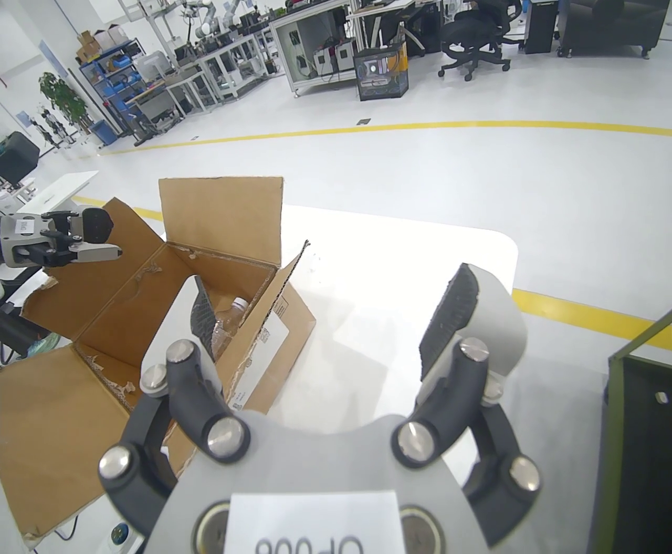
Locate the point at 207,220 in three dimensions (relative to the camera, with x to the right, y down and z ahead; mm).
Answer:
(-194, -82, 413)

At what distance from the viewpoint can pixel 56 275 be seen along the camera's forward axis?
0.37 m

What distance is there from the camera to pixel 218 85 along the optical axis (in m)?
4.30

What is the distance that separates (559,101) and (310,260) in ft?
8.18

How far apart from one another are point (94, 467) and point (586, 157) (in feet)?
7.33

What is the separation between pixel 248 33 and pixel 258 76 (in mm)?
860

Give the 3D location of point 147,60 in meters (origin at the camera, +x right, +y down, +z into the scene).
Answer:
(-3.237, -3.850, 4.270)

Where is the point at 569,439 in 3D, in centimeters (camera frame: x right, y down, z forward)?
(73.7, 50.9, 67.5)

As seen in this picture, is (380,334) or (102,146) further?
(102,146)

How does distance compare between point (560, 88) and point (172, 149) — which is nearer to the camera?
point (560, 88)

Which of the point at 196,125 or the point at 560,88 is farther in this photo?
the point at 196,125

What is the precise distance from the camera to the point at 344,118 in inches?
98.68

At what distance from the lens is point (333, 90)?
313.1 centimetres

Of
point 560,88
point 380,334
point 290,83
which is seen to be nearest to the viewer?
point 380,334

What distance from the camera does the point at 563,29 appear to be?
200.8 centimetres

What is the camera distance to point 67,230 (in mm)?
337

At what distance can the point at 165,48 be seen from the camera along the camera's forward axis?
434.8cm

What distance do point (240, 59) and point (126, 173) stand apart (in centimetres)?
299.6

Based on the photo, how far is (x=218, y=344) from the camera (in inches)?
18.41

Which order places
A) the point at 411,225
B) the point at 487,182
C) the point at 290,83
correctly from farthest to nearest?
the point at 290,83 > the point at 487,182 > the point at 411,225

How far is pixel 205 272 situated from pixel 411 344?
42.5 cm

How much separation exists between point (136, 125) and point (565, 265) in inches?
247.47

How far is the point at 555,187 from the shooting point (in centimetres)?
125.6
